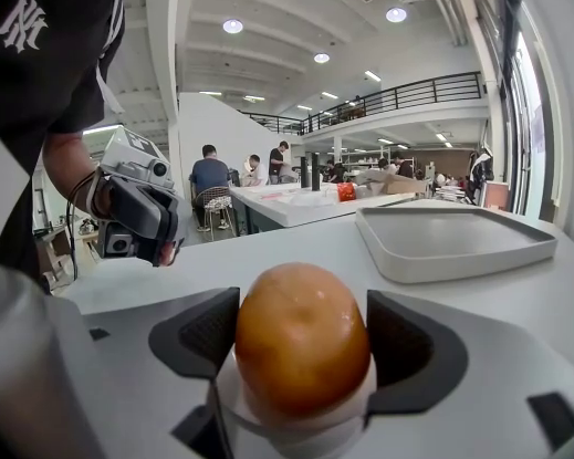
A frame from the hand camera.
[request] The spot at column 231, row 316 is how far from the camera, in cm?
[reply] Approx. 7.8 cm
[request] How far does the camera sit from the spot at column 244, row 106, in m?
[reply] Approx. 6.181 m
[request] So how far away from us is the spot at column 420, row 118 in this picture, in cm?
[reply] Approx. 334.1 cm
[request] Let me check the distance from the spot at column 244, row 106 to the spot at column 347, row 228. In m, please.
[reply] Approx. 8.220 m
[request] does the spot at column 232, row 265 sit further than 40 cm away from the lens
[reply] No
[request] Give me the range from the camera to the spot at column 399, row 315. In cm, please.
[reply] Approx. 5.4 cm
